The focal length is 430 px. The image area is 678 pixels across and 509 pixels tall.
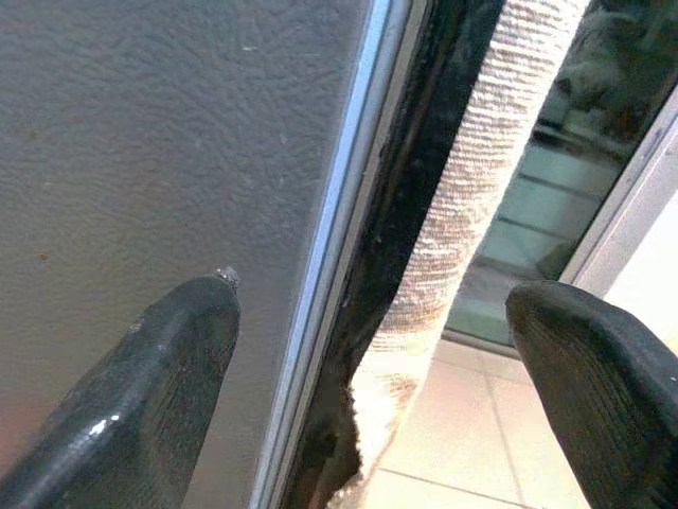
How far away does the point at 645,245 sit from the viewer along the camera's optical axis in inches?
40.91

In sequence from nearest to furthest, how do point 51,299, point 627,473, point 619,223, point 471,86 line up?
1. point 627,473
2. point 471,86
3. point 51,299
4. point 619,223

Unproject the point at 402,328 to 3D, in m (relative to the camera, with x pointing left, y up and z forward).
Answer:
(-0.017, -0.021, 0.120)

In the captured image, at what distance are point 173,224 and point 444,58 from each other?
7.7 cm

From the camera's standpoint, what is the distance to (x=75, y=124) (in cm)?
10.2

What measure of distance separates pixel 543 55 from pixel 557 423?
0.237 ft

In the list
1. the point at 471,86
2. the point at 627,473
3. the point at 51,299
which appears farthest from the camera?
the point at 51,299

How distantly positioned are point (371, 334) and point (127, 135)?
0.08 meters

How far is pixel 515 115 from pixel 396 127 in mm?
26

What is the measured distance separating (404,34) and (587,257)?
1.29 m

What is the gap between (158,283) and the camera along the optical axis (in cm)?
12.3

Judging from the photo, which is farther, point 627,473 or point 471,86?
point 471,86

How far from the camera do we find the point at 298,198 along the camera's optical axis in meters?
0.11

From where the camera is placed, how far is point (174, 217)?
112 millimetres

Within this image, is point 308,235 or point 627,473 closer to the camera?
point 627,473

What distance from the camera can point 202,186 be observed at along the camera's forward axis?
10.7 centimetres

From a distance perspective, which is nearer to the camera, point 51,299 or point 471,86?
point 471,86

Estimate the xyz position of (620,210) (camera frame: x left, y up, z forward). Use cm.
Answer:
(-71.1, 10.7, 108.8)

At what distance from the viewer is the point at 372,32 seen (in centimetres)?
8.4

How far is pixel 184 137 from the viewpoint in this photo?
3.97 inches

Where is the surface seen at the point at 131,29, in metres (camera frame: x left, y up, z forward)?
(0.045, 0.048, 0.093)

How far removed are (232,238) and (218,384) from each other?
0.04 m

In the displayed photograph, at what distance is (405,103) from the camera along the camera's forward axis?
0.09 metres
